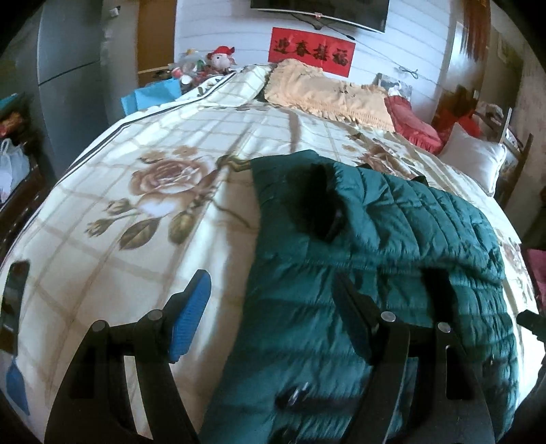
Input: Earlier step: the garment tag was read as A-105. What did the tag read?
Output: A-105
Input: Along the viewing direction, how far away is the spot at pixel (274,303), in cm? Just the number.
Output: 17.4
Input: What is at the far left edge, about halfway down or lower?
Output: It is a dark, phone-like object with a slim rectangular shape.
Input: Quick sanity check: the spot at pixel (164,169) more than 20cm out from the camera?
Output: yes
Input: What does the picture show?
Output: A dark green jacket is spread out on a bed with a pale, leaf-patterned cover, with two dark gripper fingers in the foreground.
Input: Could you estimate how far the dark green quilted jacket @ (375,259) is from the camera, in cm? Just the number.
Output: 19.9
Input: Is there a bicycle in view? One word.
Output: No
